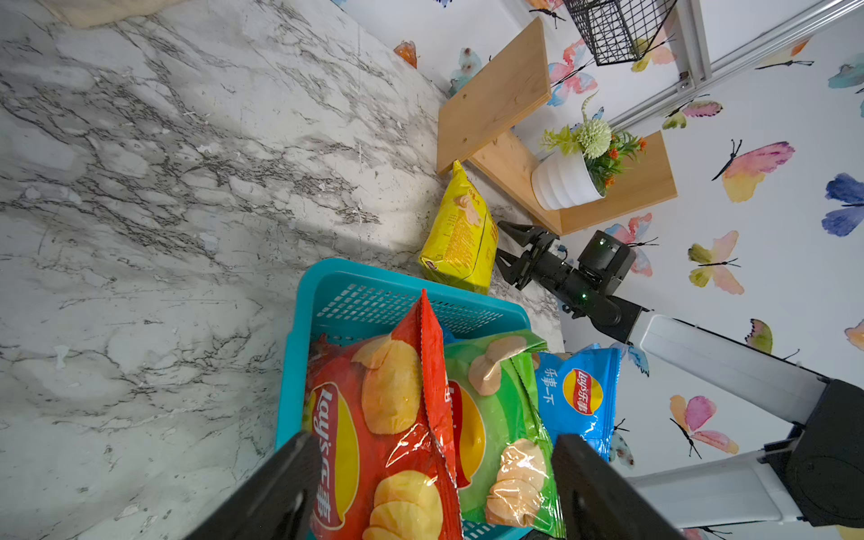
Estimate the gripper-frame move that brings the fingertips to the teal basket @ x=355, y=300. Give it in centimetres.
8.2 cm to the left, 7.4 cm down, 20.4 cm forward
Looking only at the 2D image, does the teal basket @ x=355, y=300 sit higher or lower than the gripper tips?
Higher
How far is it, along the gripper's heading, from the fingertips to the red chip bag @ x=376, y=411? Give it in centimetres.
5.4 cm
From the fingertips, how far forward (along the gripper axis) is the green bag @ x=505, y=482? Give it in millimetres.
72 mm
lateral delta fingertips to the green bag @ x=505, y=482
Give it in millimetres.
51 mm to the right
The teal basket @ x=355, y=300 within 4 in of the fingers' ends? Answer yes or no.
No
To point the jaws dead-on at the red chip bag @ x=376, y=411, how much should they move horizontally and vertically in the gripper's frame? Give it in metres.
0.033 m to the left, 0.048 m down
